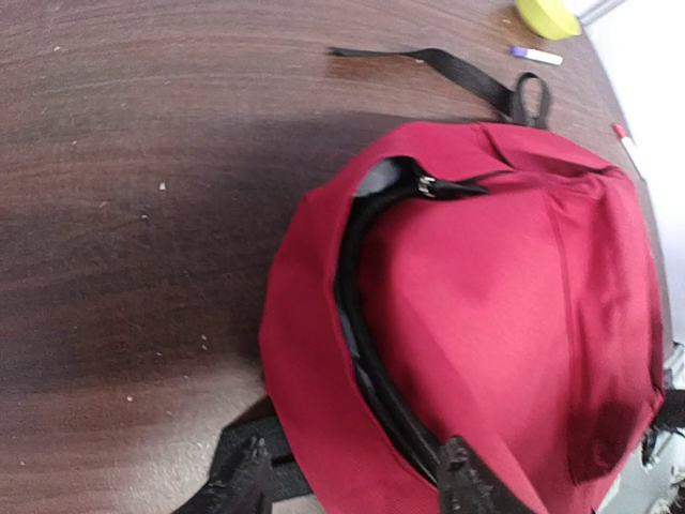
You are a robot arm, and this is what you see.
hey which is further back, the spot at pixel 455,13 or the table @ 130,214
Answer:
the spot at pixel 455,13
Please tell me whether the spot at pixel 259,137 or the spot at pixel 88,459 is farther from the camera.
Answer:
the spot at pixel 259,137
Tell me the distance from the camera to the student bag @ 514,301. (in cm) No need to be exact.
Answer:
~16 cm
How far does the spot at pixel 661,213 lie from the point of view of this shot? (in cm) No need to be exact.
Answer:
~49 cm
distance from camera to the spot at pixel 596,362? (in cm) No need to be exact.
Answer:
~19 cm
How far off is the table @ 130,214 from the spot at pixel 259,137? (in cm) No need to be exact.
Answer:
~10 cm
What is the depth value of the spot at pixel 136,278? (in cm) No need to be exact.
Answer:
~18 cm
